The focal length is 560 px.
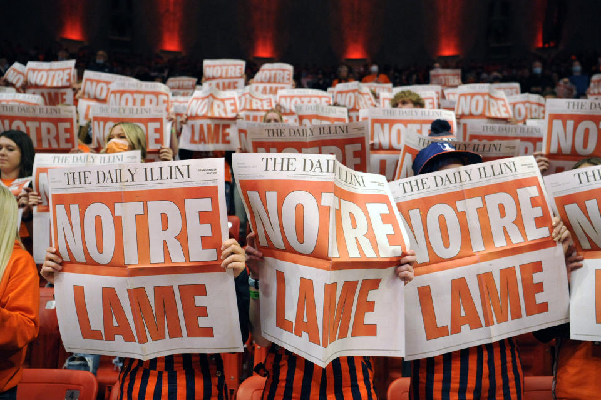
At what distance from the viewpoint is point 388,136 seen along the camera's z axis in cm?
426

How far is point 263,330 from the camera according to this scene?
1.94 m

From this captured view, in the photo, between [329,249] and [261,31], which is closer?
[329,249]

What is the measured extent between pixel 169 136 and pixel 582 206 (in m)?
4.27

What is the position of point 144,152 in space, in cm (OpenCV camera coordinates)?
(-116, -36, 417)

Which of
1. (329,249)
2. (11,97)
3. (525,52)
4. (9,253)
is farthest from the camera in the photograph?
(525,52)

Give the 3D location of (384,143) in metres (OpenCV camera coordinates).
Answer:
(0.64, -0.43, 4.25)

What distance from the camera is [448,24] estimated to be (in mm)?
22609

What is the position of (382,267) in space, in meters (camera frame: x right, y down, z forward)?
(0.27, 0.22, 1.82)

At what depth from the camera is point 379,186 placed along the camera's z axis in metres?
1.89

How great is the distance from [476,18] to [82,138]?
20.5 meters

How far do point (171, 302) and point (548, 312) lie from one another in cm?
136

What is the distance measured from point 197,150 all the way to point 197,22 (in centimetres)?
1820

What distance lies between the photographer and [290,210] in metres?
1.81

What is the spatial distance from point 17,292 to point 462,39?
23.0 m

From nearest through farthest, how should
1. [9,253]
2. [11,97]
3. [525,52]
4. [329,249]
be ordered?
[329,249] → [9,253] → [11,97] → [525,52]

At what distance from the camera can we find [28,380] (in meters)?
2.45

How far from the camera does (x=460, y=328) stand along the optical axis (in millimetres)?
2012

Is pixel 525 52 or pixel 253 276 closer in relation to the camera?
pixel 253 276

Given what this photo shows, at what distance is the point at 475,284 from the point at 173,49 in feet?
72.1

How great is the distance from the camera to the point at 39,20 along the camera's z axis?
66.1 ft

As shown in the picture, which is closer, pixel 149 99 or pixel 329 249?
pixel 329 249

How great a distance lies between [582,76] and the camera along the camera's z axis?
12.8 m
